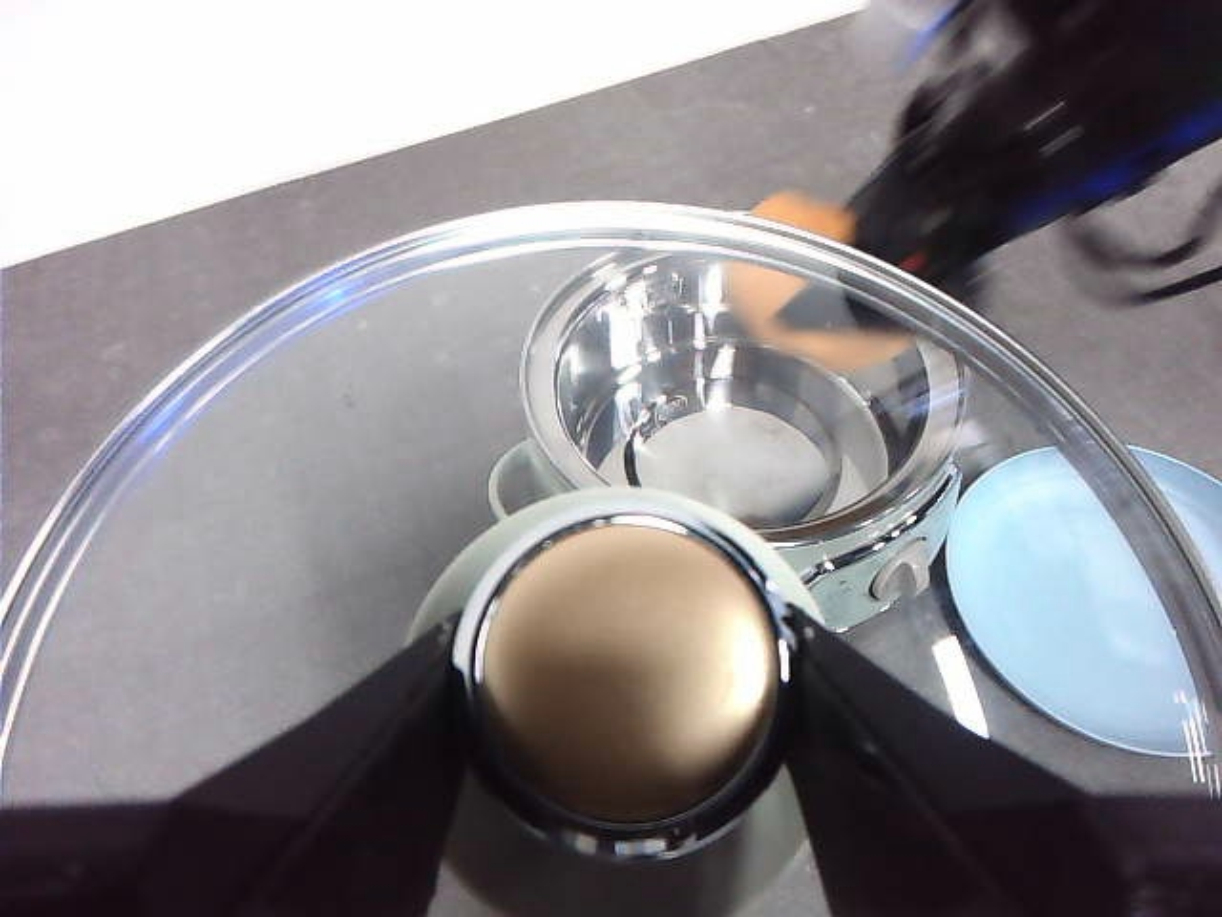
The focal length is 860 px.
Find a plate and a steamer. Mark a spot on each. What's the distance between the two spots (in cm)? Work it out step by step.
Plate: at (1070, 595), depth ≈ 51.6 cm
Steamer: at (745, 409), depth ≈ 54.1 cm
Offset in the image plane ≈ 21.8 cm
Depth offset = 54.1 - 51.6 = 2.5 cm
Distance = √(offset in the image plane² + depth offset²) = √(21.8² + 2.5²) = 21.9 cm
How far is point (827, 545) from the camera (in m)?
0.408
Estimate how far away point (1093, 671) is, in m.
0.487
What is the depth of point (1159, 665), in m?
0.486
